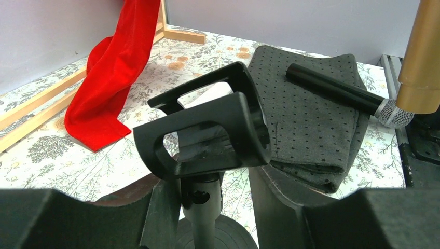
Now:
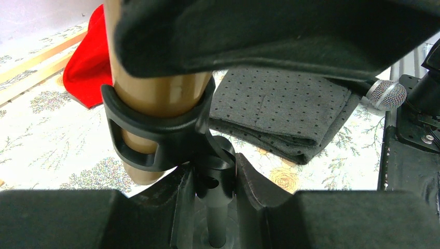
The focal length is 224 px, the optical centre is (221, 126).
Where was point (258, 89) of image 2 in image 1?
[269, 117]
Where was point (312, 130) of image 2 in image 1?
[335, 156]
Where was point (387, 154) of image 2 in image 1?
[410, 173]
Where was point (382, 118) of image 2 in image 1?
[393, 135]
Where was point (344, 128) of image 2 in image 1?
[360, 150]
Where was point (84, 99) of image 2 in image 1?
[88, 142]
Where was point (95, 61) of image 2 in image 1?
[98, 100]
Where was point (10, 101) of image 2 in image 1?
[5, 151]
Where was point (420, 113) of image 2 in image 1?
[429, 128]
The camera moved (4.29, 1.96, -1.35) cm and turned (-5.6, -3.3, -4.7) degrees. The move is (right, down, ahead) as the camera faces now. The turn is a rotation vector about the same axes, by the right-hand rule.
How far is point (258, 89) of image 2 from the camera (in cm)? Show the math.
Same point in image 1: (269, 117)
Lens distortion: small
With the camera's turn undone = (269, 117) rotated by (5.6, 3.3, 4.7) degrees = (285, 99)
Shift in x = 285 − 258 = 27 px
Pixels from centre = 285 − 221 = 64 px
Depth = (focal length × move right − pixels from centre × move ahead) / shift = (224 × 4.29 − 64 × (-1.35)) / 27 = (960.96 − (-86.4)) / 27 = 1047.36 / 27 = 38.8 cm
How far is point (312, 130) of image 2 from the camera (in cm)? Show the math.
Same point in image 1: (335, 156)
Lens distortion: small
With the camera's turn undone = (335, 156) rotated by (5.6, 3.3, 4.7) degrees = (348, 144)
Shift in x = 348 − 312 = 36 px
Pixels from centre = 348 − 221 = 127 px
Depth = (focal length × move right − pixels from centre × move ahead) / shift = (224 × 4.29 − 127 × (-1.35)) / 36 = (960.96 − (-171.45)) / 36 = 1132.41 / 36 = 31.5 cm
